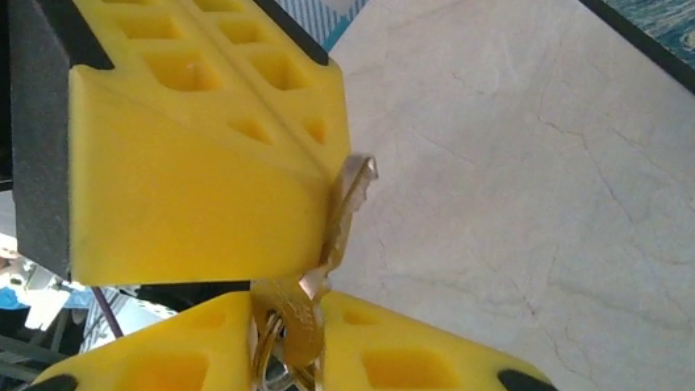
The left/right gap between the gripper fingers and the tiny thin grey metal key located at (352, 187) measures 0.009 meters right.
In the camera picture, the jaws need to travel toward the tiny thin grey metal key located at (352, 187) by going up.
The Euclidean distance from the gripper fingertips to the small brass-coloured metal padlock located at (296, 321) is 0.013 meters.
